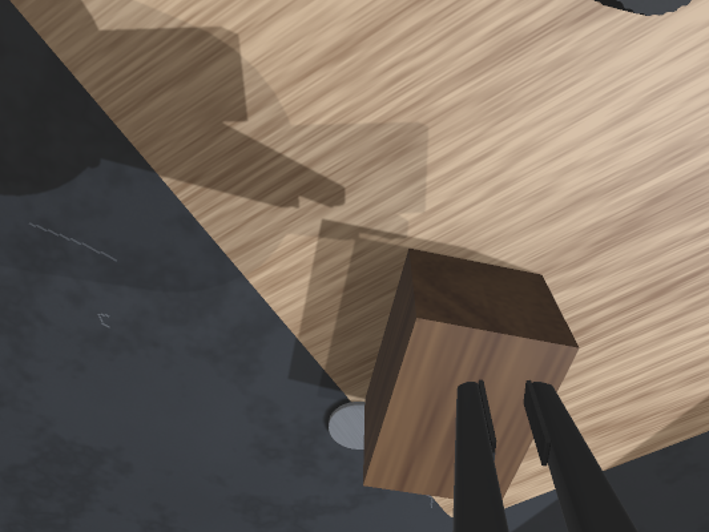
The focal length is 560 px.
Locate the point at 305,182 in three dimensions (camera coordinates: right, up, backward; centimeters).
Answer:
(-1.4, 2.3, -15.5)

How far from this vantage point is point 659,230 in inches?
6.24

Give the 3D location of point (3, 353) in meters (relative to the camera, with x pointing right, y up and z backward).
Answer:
(-0.116, -0.029, -0.190)

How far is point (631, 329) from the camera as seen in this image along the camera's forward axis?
17.7 cm

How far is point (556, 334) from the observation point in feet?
0.460

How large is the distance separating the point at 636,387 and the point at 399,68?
0.445 ft

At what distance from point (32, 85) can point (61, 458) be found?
14.0 cm

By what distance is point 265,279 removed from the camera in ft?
0.563

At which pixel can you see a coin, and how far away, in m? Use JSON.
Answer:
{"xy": [349, 424], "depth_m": 0.199}

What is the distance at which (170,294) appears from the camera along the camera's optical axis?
17.7cm

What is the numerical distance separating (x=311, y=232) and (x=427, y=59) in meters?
0.058

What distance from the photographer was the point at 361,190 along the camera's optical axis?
156mm

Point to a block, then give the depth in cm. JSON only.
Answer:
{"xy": [447, 349], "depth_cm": 13.8}

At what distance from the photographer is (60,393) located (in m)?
0.199

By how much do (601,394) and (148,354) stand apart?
155mm

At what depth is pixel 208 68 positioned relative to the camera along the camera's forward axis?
0.460 feet
